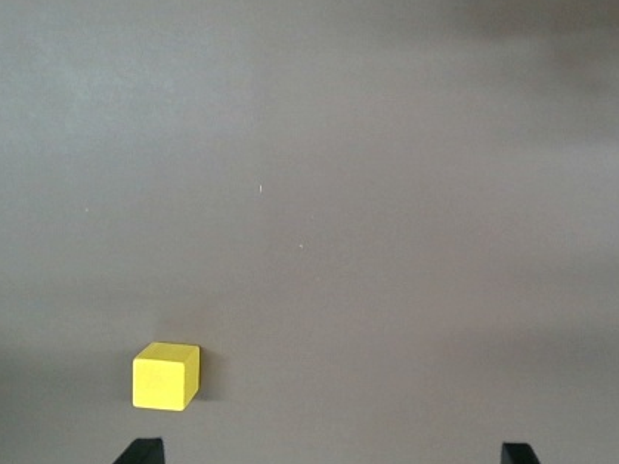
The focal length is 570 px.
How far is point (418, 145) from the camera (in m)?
0.546
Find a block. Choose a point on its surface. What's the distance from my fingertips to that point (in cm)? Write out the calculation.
Where the fingertips would meet: at (338, 457), depth: about 16.4 cm
Block: at (167, 368), depth: about 53.3 cm
Ahead = object depth - fingertip depth = 53.3 - 16.4 = 36.9 cm
Right of the fingertips: about -18.4 cm
Down from the fingertips: about 5.2 cm
Total distance = sqrt(ahead^2 + right^2 + down^2) = sqrt(36.9^2 + (-18.4)^2 + 5.2^2) = 41.6 cm
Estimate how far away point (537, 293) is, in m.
0.571
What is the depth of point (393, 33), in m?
0.528
